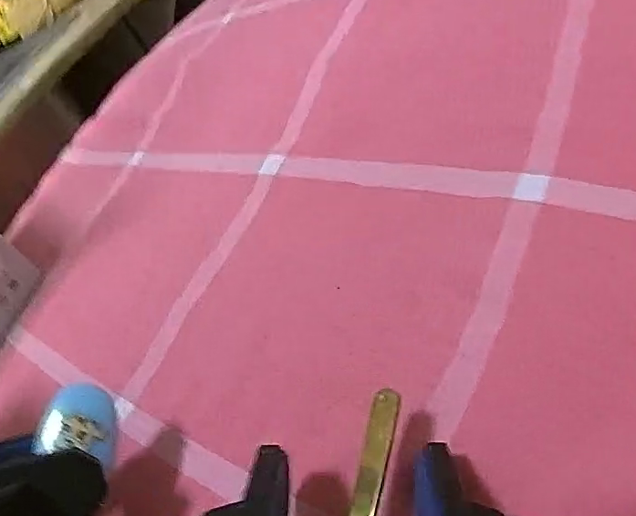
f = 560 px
[request] the depth at point 259,45? No need to be exact.
[reply] About 267mm
[request] Compute the depth of point 97,430 in camera coordinates. No need to be exact.
[reply] About 135mm
[request] Please identify which of point 580,292 and point 82,155 is nearest the camera.
[reply] Point 580,292
